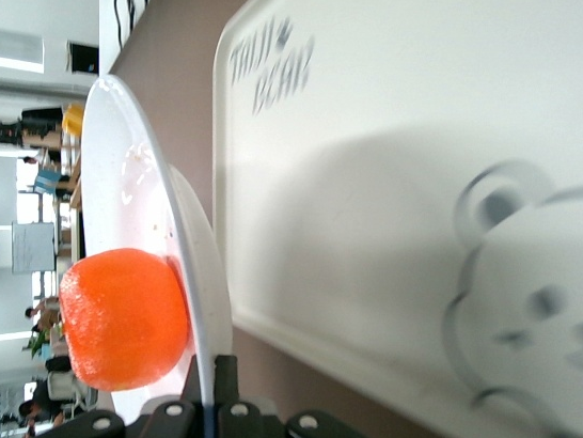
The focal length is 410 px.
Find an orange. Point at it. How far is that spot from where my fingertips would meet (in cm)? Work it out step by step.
Where the fingertips would meet: pixel (217, 380), depth: about 16.4 cm
Orange: pixel (122, 302), depth: about 18.5 cm
Forward = object depth - fingertip depth = 18.5 - 16.4 = 2.1 cm
Right of the fingertips: about -4.4 cm
Down from the fingertips: about -2.7 cm
Total distance = sqrt(forward^2 + right^2 + down^2) = sqrt(2.1^2 + (-4.4)^2 + (-2.7)^2) = 5.6 cm
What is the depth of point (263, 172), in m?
0.32
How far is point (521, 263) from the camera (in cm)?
14.7
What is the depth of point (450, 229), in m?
0.17
